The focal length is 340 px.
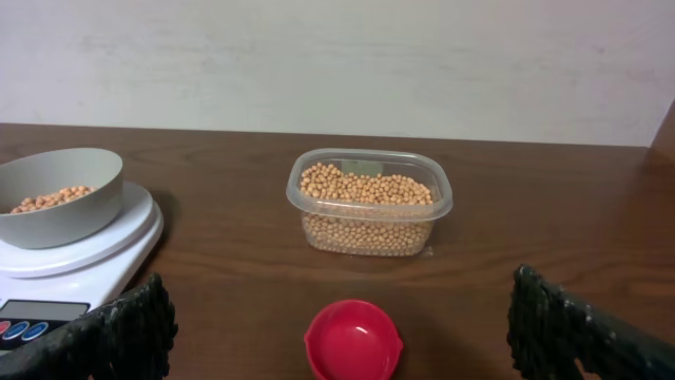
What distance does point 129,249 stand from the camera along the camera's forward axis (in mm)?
318

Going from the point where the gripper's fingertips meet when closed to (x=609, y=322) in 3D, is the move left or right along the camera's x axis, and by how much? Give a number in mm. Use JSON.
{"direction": "right", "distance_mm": 52}

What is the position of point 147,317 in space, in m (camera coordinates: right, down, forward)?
(-0.047, 0.032, 0.085)

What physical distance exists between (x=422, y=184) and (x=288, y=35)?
331mm

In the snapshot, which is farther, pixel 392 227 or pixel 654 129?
pixel 654 129

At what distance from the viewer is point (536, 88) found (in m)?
0.568

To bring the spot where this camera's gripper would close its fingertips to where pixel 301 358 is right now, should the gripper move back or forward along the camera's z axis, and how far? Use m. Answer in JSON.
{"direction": "forward", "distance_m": 0.162}

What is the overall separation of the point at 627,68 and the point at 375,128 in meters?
0.414

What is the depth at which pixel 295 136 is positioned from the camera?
0.610 meters

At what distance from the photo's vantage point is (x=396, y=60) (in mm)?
552

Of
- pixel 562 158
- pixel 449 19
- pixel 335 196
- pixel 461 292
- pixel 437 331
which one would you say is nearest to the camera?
pixel 437 331

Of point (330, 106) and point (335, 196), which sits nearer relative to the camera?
point (335, 196)

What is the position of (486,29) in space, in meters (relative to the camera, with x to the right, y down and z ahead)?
(0.236, -0.246, 0.524)

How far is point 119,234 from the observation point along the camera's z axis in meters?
0.315

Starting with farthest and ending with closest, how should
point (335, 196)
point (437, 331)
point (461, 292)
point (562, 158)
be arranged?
point (562, 158) → point (335, 196) → point (461, 292) → point (437, 331)

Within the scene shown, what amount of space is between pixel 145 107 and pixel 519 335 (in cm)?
66.8

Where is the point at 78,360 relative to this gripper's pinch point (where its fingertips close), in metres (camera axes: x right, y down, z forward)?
(-0.049, -0.002, -0.029)

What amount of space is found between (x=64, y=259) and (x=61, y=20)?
45.4cm

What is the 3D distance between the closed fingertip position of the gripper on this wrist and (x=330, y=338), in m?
0.176

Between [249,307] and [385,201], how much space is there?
6.87 inches

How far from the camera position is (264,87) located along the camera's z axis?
1.901 ft

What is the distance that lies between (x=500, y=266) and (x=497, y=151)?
11.64 inches

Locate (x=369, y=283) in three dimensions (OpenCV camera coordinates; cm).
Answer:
(3.3, 8.9, 32.1)

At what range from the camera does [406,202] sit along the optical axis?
360 millimetres

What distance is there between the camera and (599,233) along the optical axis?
39.4 centimetres

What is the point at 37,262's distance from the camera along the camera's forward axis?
285 mm

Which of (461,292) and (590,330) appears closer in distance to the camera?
(590,330)
